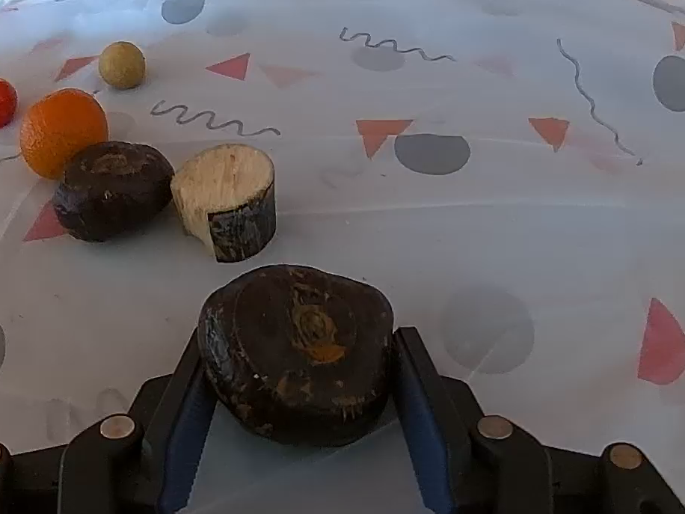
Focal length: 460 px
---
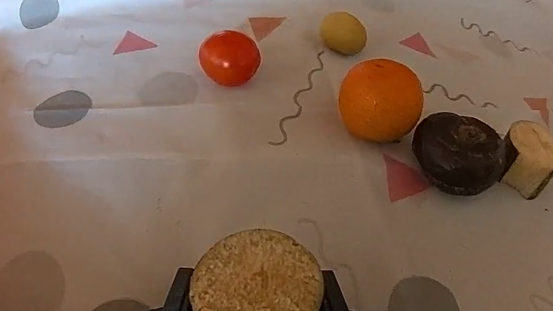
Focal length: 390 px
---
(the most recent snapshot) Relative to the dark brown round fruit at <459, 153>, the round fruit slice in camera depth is closer.
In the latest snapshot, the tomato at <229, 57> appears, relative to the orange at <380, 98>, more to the left.
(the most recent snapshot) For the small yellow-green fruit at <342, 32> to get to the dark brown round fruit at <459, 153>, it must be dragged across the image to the right.
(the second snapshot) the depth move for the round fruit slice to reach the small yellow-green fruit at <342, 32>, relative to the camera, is farther
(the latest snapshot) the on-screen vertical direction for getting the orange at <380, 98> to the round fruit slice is down
